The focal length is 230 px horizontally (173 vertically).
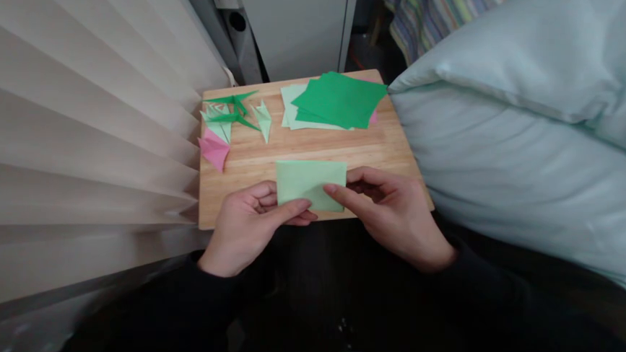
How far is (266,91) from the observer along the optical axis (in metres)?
0.48

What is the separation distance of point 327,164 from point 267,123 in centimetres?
27.9

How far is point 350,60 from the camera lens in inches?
37.66

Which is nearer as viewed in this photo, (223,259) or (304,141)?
(223,259)

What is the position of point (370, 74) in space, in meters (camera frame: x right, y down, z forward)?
(0.124, -0.295, 0.492)

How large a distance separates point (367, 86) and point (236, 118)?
0.29m

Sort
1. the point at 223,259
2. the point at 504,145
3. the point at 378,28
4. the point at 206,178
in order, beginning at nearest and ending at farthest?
the point at 223,259, the point at 504,145, the point at 206,178, the point at 378,28

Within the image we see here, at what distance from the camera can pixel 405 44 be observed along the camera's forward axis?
673 mm

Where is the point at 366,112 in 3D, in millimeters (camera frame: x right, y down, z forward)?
(108, -173, 464)

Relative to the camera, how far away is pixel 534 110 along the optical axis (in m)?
0.33

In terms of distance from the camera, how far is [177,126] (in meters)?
0.39

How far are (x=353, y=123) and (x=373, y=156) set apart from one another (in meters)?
0.10

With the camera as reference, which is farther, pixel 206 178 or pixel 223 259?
pixel 206 178

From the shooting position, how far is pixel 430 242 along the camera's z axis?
0.675 ft

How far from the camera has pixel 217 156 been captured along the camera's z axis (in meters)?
0.42

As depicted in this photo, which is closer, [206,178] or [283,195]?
[283,195]

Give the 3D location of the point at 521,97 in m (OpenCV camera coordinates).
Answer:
(0.276, -0.139, 0.326)

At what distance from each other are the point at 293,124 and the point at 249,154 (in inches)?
4.77

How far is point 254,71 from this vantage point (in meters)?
0.74

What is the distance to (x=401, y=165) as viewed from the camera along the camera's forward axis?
428 millimetres

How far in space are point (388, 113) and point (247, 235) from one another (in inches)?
15.88

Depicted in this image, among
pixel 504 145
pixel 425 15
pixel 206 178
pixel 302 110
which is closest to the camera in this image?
pixel 504 145

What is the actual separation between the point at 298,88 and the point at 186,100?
239 millimetres
